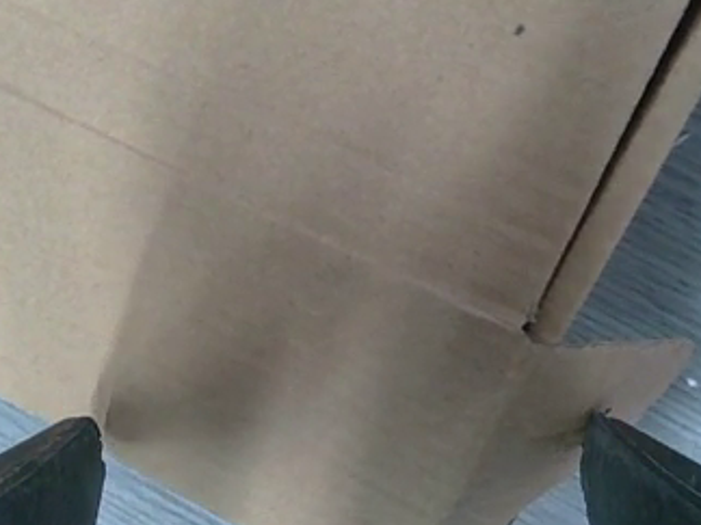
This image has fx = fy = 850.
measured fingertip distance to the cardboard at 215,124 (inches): 2.2
